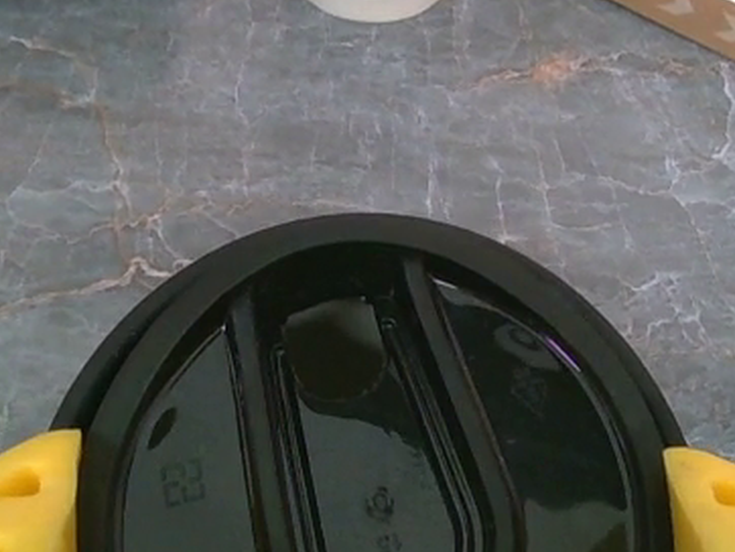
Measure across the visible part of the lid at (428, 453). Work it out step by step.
Real size: about 6.4 cm
Opposite edges: (84, 453), (660, 453)
Size in the image = 660 - 84 = 576 px
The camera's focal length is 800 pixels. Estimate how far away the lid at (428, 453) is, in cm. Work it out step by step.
Distance from the camera = focal length * real size / size in the image = 800 * 6.4 / 576 = 8.9 cm
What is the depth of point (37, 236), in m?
0.23
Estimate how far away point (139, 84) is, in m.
0.26
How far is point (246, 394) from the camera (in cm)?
9.2
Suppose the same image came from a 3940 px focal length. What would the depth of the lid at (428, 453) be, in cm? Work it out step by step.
Distance from the camera = focal length * real size / size in the image = 3940 * 6.4 / 576 = 43.8 cm
